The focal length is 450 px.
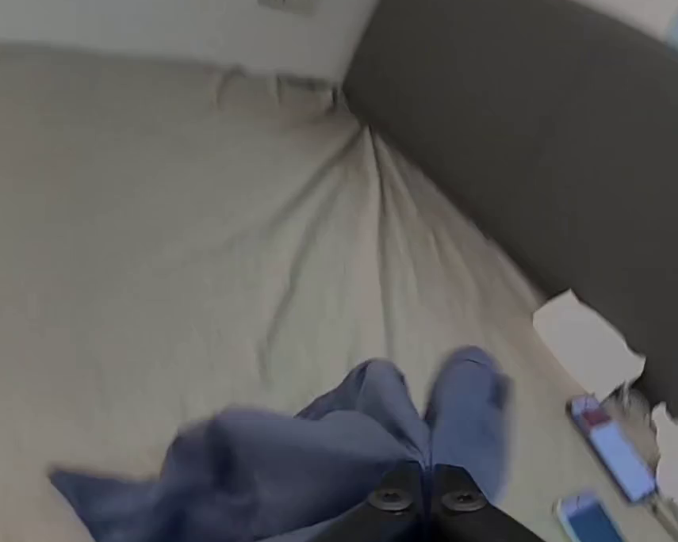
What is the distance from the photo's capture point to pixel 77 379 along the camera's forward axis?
358 mm

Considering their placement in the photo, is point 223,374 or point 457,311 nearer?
point 223,374

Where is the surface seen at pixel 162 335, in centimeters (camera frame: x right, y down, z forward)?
(-17.7, 6.3, 43.0)

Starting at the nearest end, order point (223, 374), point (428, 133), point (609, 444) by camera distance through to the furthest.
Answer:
point (223, 374) < point (609, 444) < point (428, 133)

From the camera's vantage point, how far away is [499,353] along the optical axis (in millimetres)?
571

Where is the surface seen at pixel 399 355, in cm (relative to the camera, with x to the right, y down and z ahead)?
(6.8, 9.8, 51.5)

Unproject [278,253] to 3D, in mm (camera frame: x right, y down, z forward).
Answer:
(-80, -22, 592)

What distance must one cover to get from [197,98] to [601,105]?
2.648 ft

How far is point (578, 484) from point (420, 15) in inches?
40.57

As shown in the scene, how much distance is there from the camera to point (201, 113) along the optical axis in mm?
872

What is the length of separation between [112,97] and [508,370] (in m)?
0.872

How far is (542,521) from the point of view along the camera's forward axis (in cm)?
37.3

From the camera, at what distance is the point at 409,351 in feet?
1.725

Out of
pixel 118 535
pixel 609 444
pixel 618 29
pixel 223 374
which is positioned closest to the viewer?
pixel 118 535

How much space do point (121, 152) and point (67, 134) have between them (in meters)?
0.111

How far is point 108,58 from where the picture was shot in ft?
3.176

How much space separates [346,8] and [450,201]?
700mm

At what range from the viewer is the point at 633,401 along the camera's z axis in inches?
22.13

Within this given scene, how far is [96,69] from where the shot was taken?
90.0 cm

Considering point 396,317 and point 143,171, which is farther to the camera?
point 143,171

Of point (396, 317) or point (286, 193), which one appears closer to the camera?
point (396, 317)

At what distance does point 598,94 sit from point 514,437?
0.543 m

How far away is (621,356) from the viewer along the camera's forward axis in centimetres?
57.3
